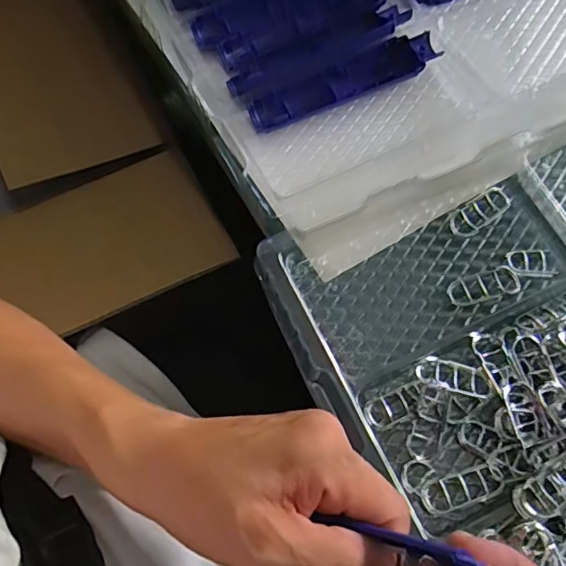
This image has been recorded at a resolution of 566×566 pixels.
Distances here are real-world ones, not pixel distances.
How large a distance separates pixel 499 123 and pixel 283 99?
0.177m

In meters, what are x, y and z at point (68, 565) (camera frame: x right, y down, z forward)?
(-0.111, 0.146, 0.287)

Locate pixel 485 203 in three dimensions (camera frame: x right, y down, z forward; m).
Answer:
(0.156, -0.062, 0.427)

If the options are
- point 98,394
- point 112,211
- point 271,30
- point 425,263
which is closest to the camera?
point 98,394

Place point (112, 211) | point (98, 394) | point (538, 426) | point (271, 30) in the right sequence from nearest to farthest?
1. point (98, 394)
2. point (538, 426)
3. point (271, 30)
4. point (112, 211)

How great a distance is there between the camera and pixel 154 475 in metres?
0.255

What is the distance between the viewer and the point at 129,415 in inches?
11.23

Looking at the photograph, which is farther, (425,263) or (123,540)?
(425,263)

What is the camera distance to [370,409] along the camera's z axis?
364 mm

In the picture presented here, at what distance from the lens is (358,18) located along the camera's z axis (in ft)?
1.607

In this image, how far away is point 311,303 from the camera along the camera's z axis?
39.9 cm

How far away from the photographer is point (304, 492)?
0.239 meters

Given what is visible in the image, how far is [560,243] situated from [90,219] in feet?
1.767

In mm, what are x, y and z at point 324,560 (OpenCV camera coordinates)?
(17, 112, 225)

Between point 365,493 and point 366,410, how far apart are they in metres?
0.122

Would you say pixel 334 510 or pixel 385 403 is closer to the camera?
pixel 334 510

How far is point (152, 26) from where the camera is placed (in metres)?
0.503

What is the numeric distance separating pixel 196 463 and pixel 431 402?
0.179 meters

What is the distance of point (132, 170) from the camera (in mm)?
662

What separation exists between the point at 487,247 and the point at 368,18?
0.232 meters

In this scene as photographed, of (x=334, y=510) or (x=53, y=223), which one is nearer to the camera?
(x=334, y=510)

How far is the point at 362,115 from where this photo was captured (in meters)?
0.471

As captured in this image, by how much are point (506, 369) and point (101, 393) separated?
10.25 inches
